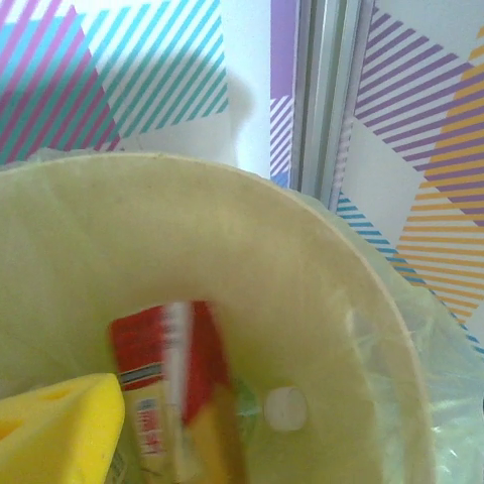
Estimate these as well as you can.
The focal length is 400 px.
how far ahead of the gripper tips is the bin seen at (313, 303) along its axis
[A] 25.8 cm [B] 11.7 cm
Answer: [B]
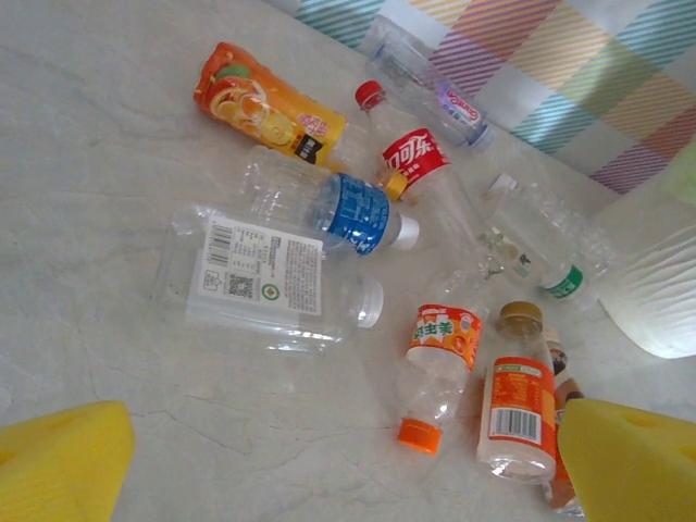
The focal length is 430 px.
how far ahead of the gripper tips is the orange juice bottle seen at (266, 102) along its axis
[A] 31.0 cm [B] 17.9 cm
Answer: [A]
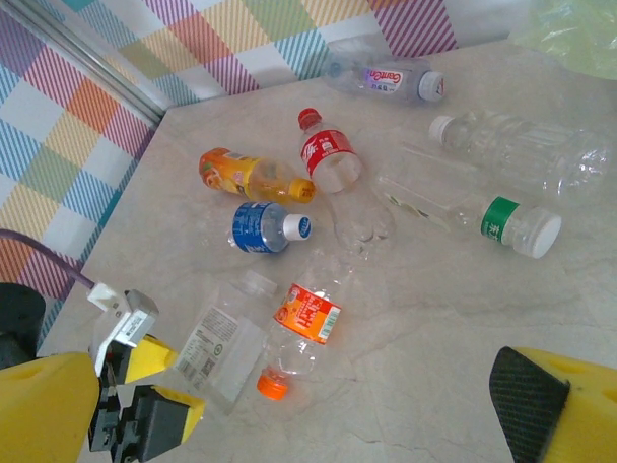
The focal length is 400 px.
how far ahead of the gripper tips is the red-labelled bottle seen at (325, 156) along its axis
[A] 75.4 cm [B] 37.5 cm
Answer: [B]
